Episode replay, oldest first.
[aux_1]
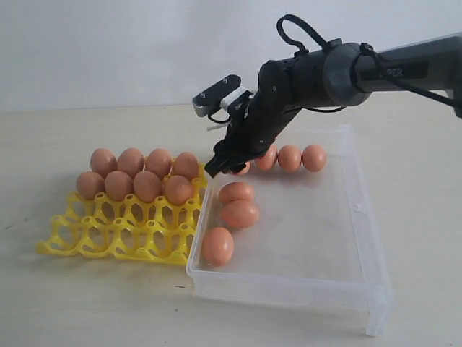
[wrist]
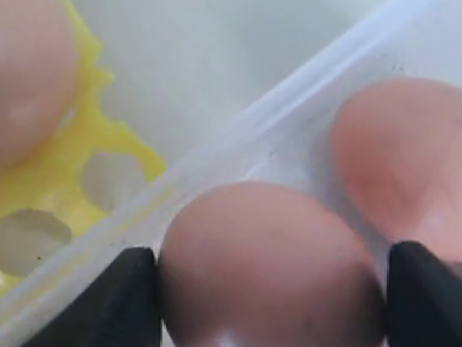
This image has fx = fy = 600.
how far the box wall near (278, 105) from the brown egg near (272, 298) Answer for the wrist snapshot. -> about 8.5 cm
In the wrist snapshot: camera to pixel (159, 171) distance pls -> about 17.4 cm
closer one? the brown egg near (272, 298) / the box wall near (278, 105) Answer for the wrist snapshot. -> the brown egg
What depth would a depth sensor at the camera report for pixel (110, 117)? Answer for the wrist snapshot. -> about 17.8 cm
